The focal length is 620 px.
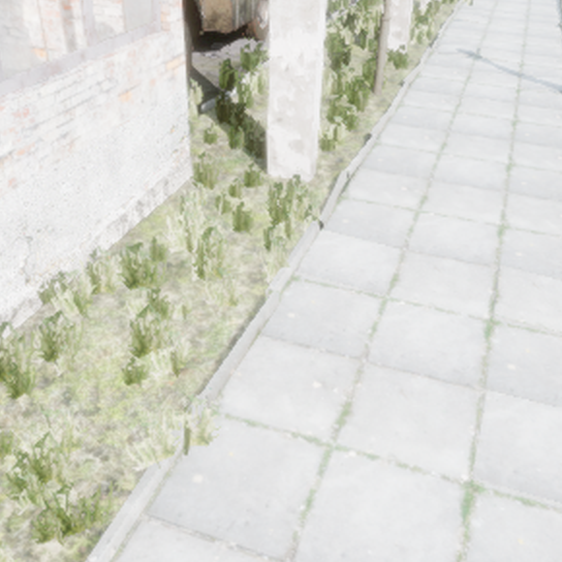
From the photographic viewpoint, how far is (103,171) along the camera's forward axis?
20.8 ft

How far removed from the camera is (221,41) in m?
14.5

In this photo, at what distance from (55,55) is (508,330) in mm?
6194

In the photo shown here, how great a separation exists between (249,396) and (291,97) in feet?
14.1

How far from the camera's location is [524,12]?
1872cm

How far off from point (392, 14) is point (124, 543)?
1253cm

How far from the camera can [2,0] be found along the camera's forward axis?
755cm

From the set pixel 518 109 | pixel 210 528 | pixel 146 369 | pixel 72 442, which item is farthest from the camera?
pixel 518 109

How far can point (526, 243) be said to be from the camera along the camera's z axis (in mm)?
7093

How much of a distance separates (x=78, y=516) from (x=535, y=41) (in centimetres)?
1589

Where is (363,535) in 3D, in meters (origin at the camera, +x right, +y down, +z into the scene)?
(0.53, 1.62, 3.93)

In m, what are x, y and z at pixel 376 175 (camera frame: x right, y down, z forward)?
(1.33, -1.46, 8.53)

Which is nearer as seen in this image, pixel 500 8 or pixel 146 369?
pixel 146 369

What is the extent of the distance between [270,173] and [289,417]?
444cm

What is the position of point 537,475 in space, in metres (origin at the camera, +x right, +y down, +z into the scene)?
(1.80, 1.36, 4.31)

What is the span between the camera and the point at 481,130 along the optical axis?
10.1 metres

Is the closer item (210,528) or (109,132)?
(210,528)

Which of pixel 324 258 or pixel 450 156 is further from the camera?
pixel 450 156

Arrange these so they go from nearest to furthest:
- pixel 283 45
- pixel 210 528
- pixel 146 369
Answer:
pixel 210 528 < pixel 146 369 < pixel 283 45

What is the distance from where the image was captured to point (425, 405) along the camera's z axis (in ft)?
16.1

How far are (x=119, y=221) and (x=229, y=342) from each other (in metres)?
2.22

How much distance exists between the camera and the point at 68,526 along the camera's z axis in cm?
383

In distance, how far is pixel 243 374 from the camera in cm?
514
